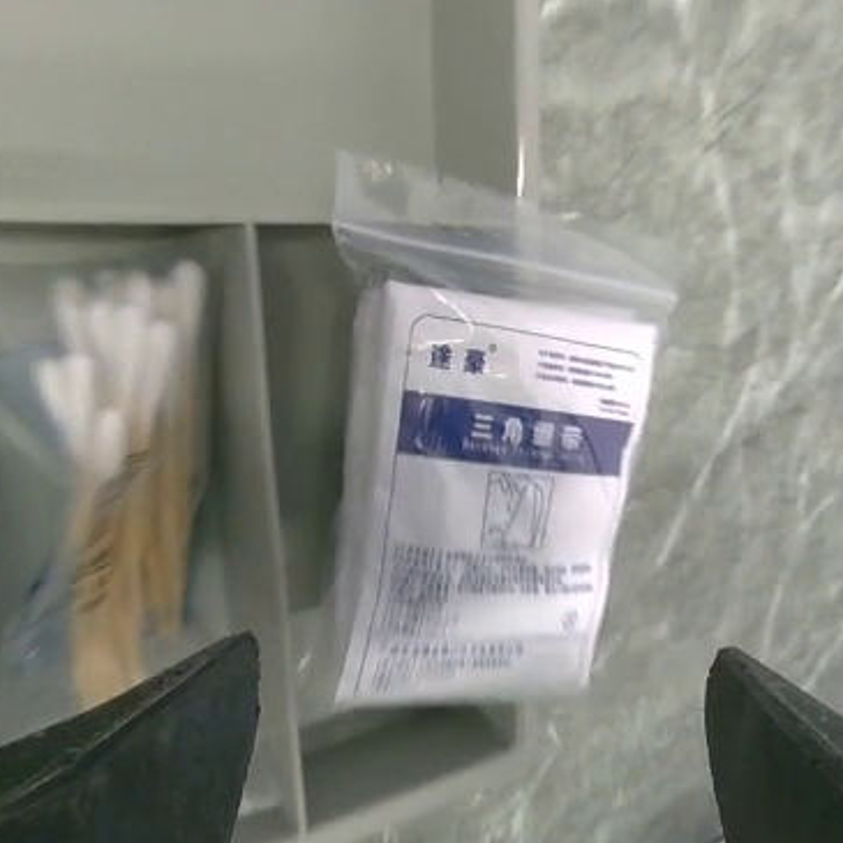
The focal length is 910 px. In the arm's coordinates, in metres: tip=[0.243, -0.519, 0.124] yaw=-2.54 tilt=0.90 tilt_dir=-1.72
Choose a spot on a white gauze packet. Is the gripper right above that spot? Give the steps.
White gauze packet: at (497, 409)
Where the gripper would land: (254, 550)
Error right in the picture ≈ 0.037 m
Error up in the picture ≈ 0.035 m
Picture right, in the arm's axes = (cos(yaw), sin(yaw)) = (cos(-2.54), sin(-2.54)) = (-0.824, -0.566)
Picture up, in the arm's axes = (-sin(yaw), cos(yaw)) = (0.566, -0.824)
Move = error right * picture right + error up * picture up = 0.037 * (-0.824, -0.566) + 0.035 * (0.566, -0.824) = (-0.011, -0.050) m
Target = tip + move = (0.243, -0.519) + (-0.011, -0.050) = (0.232, -0.569) m
Distance to move = sqrt((-0.011)^2 + (-0.050)^2) = 0.051 m
Lined up (within 0.02 m)? 0.051 >= 0.02, so no
